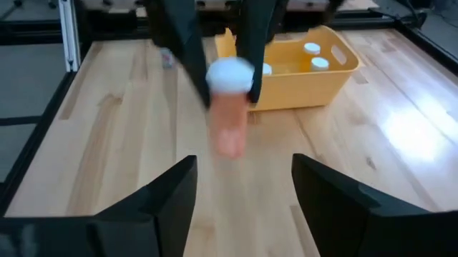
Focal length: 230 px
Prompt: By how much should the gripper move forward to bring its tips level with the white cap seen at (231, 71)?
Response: 1 in

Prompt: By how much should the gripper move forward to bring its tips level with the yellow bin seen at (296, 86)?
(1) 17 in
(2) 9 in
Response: 2

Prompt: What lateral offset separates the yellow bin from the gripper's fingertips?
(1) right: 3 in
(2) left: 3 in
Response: 1

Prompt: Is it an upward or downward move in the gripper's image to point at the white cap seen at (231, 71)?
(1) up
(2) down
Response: 1

